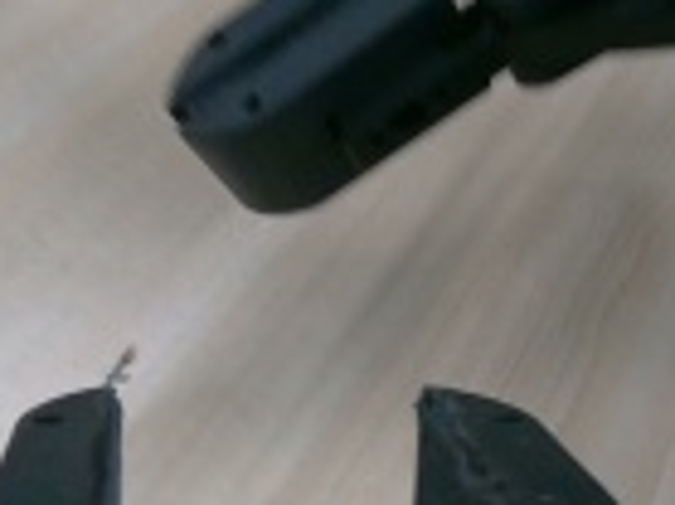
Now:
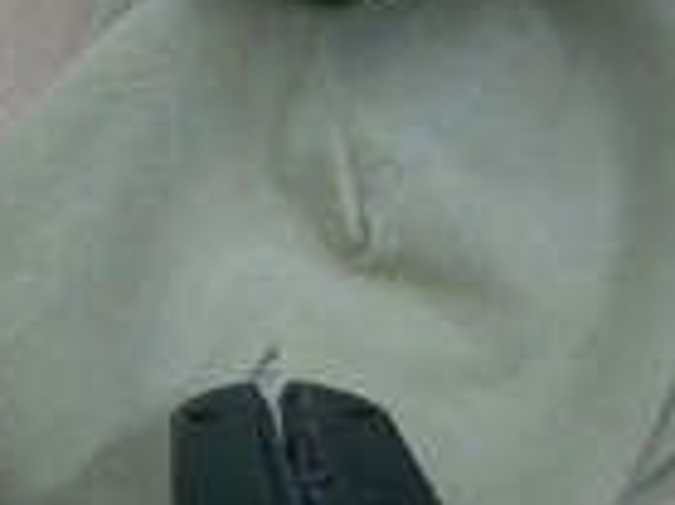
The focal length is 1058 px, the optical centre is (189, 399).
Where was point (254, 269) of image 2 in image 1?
out of view
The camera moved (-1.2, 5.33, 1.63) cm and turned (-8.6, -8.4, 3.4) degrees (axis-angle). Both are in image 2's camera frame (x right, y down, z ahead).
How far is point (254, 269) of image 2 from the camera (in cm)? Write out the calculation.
Match in image 1: out of view, so can't triangulate
Estimated depth ≈ 11.3 cm
